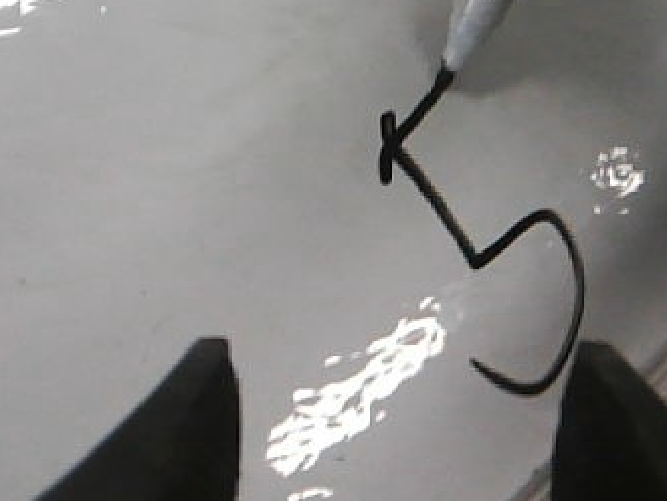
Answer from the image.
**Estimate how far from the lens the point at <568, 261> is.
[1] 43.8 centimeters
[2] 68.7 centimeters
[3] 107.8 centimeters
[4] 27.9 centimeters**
4

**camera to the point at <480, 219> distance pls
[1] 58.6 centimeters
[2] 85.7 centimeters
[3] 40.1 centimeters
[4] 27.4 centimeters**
4

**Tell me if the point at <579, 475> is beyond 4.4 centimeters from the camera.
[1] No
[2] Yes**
2

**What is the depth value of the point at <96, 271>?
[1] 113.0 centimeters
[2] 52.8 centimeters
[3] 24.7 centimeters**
3

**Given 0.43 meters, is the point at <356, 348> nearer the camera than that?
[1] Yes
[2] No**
1

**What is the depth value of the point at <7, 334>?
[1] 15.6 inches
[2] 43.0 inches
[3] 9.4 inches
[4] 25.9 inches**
3

